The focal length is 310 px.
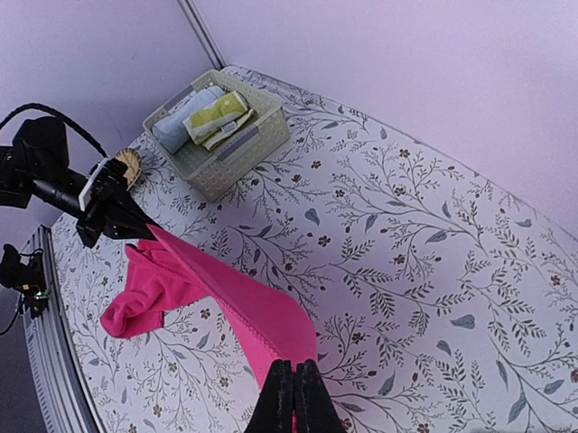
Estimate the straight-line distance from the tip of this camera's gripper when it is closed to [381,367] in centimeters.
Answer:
27.5

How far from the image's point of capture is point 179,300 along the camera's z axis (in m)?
0.43

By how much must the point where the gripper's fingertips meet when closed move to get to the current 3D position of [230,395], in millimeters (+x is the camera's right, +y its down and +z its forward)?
(-78, 181, 252)

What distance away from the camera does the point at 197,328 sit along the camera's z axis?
1.344ft

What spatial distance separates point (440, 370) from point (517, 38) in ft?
1.21

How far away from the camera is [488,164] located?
376mm

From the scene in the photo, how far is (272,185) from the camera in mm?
509

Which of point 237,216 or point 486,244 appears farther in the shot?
point 237,216

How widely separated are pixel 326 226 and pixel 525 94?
0.32 metres

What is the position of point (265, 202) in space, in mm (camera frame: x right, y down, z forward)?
(-41, -20, 495)

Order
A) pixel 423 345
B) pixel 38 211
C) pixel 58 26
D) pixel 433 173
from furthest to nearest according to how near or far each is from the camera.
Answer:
pixel 38 211 → pixel 58 26 → pixel 433 173 → pixel 423 345

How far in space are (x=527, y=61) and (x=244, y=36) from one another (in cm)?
60.3

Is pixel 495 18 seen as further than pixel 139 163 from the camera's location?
No

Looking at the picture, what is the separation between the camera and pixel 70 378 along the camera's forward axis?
42.0cm

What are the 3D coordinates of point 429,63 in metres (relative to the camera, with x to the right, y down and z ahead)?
(0.181, -0.196, 0.340)

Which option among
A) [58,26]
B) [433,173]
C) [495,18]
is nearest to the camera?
[495,18]

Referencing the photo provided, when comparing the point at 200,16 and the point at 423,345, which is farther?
the point at 200,16

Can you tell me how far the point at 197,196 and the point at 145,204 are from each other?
0.437 feet

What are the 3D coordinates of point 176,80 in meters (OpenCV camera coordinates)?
(-0.331, -0.390, 0.798)

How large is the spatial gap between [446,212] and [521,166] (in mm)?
126

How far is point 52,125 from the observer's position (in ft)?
0.91

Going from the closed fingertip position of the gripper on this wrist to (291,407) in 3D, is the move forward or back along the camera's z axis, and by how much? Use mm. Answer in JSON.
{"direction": "back", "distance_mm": 24}

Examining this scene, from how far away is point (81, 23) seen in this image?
0.53 metres

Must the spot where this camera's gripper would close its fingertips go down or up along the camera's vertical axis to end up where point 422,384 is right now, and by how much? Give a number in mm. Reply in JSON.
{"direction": "down", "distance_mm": 140}

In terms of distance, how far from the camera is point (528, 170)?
31.7cm

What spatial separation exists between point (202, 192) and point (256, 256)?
0.15 m

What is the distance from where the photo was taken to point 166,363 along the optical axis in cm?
39.2
